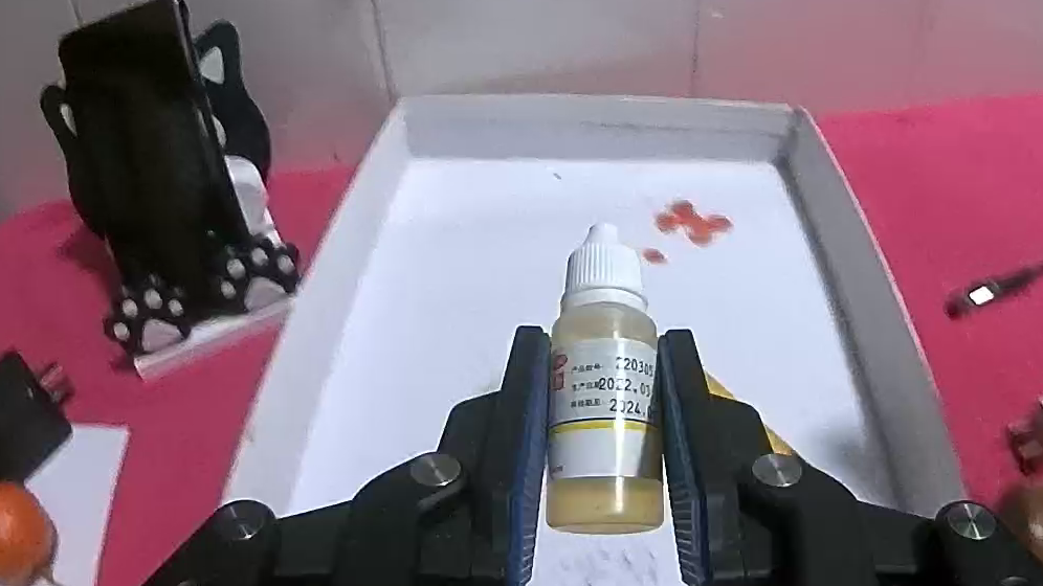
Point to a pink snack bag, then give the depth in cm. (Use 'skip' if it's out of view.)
skip

Can the camera see the dropper bottle right now?
yep

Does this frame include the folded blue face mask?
nope

At which pixel can you see the white tray, and how far away, in cm? (Use 'skip' if it's out of view.)
(870, 267), 28.1 centimetres

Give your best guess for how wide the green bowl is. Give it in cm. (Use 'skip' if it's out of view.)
skip

